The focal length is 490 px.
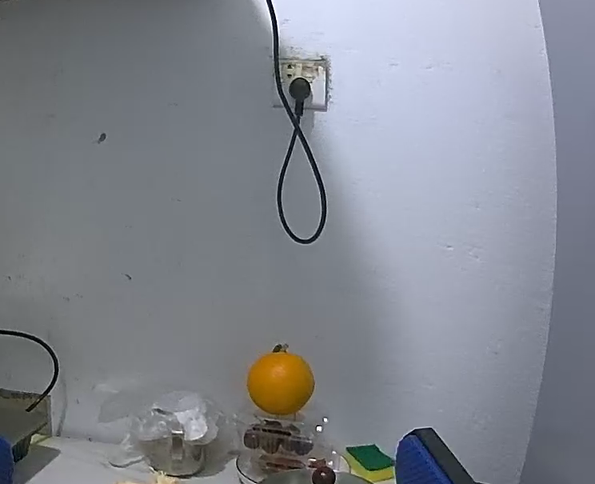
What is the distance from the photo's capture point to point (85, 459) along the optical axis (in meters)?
0.70

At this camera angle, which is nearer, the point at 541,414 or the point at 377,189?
the point at 541,414

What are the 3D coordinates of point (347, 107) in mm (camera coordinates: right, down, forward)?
(90, -229, 822)

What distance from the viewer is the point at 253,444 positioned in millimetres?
676

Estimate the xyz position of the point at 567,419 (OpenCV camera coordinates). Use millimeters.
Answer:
(367, 217, 550)

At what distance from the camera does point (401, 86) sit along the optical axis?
830 millimetres

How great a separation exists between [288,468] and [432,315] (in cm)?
36.2

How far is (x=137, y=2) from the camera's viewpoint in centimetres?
79.1

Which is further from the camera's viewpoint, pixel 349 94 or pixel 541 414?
pixel 349 94

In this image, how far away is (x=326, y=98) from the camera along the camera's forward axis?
818mm

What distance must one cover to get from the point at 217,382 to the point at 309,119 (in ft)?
1.54

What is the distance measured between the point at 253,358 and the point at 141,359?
0.19 meters

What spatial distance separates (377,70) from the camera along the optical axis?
0.83 meters

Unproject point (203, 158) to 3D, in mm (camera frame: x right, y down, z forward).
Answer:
(-153, -139, 800)

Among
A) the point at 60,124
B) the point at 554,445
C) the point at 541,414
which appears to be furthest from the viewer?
the point at 60,124

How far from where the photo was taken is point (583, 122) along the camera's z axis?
0.56 m

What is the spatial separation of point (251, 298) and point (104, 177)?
1.064 feet

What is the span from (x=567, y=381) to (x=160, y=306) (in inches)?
25.24

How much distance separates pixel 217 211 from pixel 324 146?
21.1 centimetres

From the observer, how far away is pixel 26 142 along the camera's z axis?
0.77 m

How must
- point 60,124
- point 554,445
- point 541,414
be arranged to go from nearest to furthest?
point 554,445, point 541,414, point 60,124

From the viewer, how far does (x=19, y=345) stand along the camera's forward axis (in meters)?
0.77

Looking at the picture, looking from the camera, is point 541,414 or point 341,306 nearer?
point 541,414
